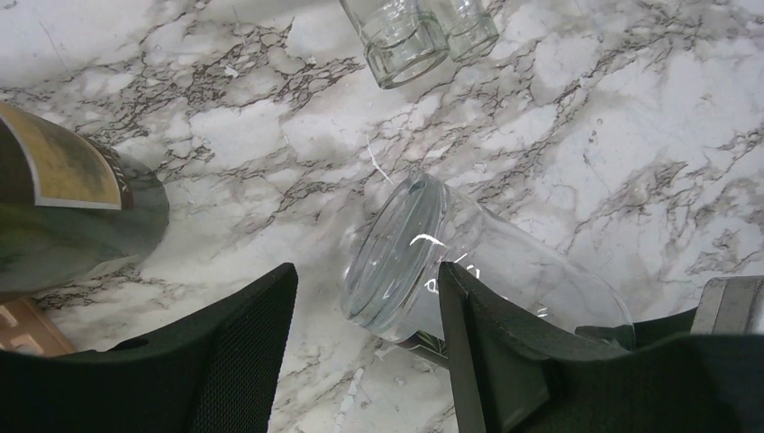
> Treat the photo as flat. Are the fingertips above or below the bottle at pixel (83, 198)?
below
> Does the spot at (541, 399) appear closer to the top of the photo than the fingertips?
no
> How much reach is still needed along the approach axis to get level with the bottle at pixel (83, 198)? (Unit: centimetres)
1.5
